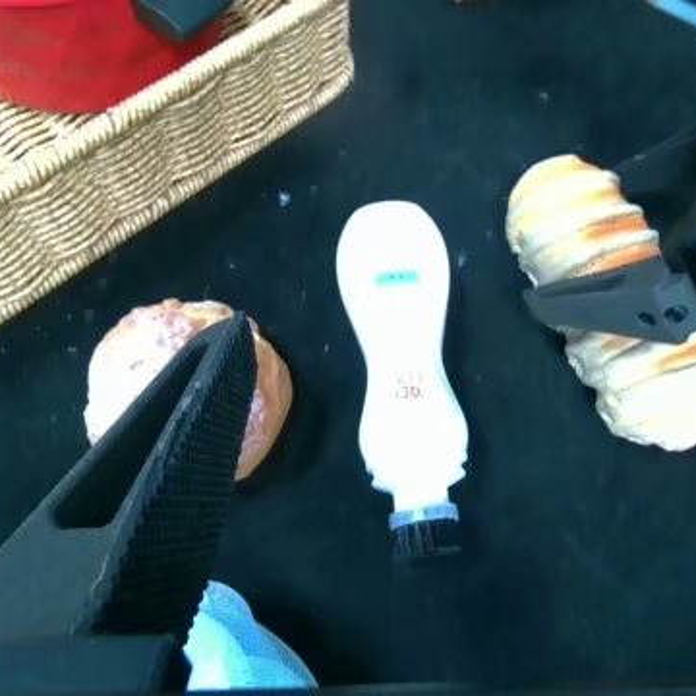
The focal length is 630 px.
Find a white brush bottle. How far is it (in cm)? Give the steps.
Position in the image: (393, 267)
Endpoints: (384, 201), (428, 552)
Size in pixels = √((428 - 384)² + (552 - 201)²) = 354 px
Actual size ≈ 14.7 cm
Distance from the camera = focal length · actual size / size in pixels = 630 · 14.7 / 354 = 26.2 cm
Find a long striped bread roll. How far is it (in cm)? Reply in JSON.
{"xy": [577, 231], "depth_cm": 27.9}
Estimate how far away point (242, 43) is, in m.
0.259
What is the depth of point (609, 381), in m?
0.260
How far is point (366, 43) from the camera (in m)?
0.349
